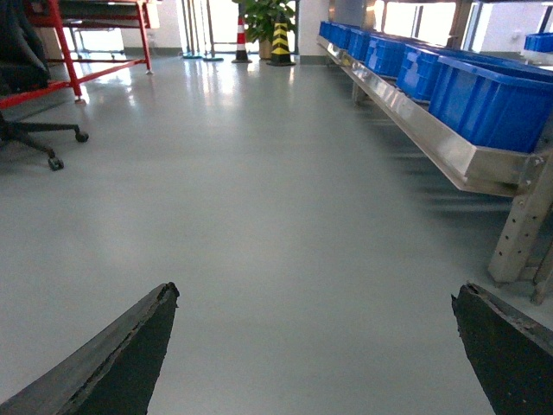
Give me the range from the camera to the spot at pixel (394,92). Roughly is fine. Don't use digits.
One hundred thirty centimetres.
How far away does the spot at pixel (437,156) sit from the point where this was shot? Roughly is fine. Don't use digits.
Ninety-four centimetres.
So how far away from us is the spot at pixel (488,79) in this picture? Roughly is fine. Don't use digits.
Seventy-eight centimetres.
